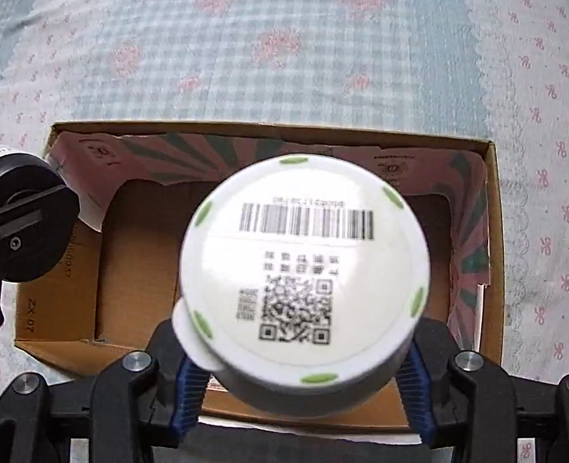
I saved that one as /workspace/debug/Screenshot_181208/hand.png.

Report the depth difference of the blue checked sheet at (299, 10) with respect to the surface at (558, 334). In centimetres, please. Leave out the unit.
9.1

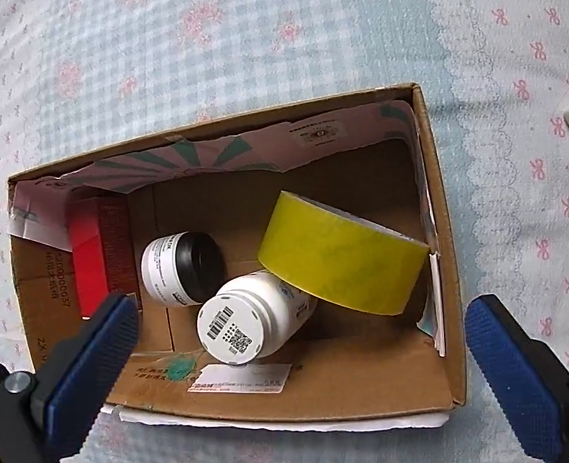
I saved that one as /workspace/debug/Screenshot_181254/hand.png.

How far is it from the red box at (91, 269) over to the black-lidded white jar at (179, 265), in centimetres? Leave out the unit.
10.1

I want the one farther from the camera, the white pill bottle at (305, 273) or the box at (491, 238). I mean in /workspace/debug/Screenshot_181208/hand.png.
box

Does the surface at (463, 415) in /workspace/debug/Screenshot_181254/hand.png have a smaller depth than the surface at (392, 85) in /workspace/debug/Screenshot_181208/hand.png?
Yep

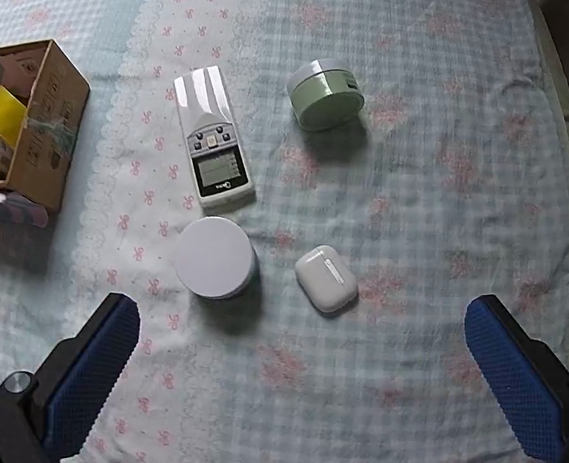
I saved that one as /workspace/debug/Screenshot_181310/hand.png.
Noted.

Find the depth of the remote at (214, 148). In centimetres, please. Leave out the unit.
37.1

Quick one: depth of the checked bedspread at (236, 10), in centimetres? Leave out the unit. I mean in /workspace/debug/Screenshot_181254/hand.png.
30.1

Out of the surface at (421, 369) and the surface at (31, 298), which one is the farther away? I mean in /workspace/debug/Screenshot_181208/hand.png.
surface at (31, 298)

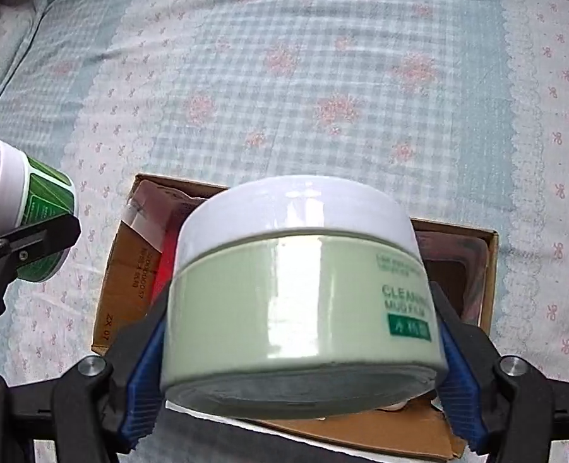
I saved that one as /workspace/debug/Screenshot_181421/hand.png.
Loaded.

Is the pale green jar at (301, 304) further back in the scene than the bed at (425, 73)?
Nope

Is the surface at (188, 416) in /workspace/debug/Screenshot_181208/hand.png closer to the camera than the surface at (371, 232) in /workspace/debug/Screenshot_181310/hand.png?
Yep

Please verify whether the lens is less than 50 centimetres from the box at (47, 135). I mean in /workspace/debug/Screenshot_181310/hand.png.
Yep

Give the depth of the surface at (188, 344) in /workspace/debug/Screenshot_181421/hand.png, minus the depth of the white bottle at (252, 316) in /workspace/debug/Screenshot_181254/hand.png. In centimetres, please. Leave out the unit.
-11.8

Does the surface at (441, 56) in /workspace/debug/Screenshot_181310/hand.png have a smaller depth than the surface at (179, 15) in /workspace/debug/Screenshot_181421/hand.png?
Yep

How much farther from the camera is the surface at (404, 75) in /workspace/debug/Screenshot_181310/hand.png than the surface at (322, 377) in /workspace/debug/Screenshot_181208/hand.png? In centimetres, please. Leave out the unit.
31.0

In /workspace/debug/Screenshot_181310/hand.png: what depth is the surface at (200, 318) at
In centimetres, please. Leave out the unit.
34.9

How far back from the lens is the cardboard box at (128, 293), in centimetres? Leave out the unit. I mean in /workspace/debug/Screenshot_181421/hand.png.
33.9

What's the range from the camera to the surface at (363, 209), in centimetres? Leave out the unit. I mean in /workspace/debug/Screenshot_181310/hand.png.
35.4

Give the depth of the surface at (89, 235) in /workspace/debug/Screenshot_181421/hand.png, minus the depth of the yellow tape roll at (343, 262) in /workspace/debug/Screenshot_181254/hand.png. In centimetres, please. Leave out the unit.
25.7

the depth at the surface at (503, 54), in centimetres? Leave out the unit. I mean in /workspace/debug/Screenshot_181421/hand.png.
36.1

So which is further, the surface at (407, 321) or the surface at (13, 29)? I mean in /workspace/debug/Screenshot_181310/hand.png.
surface at (13, 29)

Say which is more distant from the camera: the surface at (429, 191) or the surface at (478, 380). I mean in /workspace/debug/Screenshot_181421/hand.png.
surface at (429, 191)

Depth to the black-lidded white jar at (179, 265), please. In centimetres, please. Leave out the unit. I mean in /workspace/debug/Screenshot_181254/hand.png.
26.1

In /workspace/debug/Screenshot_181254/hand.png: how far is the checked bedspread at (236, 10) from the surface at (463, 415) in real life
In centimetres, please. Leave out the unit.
38.9

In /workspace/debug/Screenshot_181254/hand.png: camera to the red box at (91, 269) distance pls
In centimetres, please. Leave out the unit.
30.1

